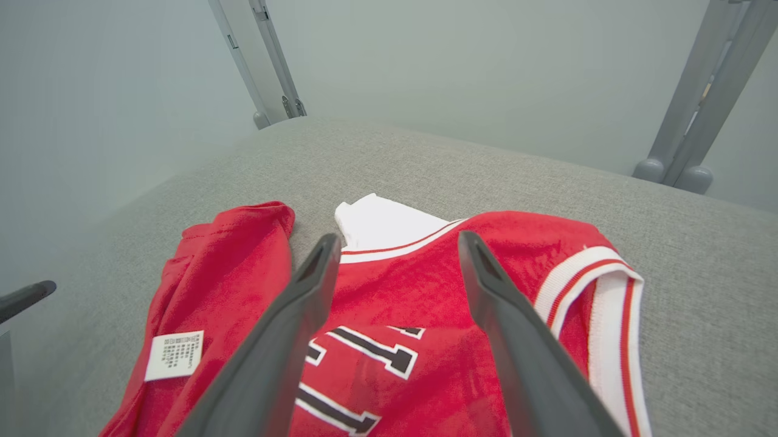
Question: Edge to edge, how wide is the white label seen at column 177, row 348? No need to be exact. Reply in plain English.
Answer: The span of the white label seen at column 177, row 348 from edge to edge is 0.03 metres.

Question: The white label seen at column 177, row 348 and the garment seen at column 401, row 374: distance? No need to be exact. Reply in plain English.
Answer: Between the white label seen at column 177, row 348 and the garment seen at column 401, row 374, the distance is 0.14 metres.

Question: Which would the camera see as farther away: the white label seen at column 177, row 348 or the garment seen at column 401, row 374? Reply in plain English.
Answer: Of the white label seen at column 177, row 348 and the garment seen at column 401, row 374, the more remote from the camera is the white label.

